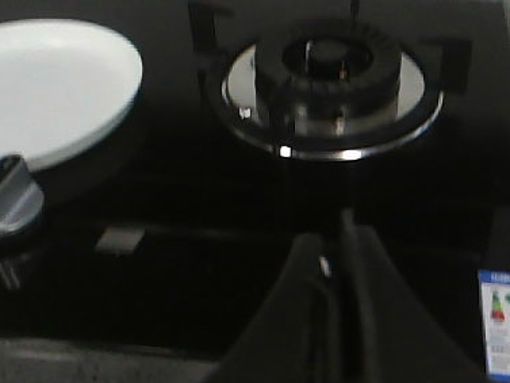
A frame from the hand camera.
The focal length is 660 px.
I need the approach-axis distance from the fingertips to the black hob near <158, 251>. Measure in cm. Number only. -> 23.0
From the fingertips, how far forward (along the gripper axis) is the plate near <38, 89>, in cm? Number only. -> 37.4
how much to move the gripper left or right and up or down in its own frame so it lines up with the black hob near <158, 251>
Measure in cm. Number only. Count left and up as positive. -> 10.0, -14.4
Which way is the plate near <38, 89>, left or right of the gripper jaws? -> left
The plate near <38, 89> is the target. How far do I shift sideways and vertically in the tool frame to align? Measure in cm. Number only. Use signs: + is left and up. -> 22.0, -9.8
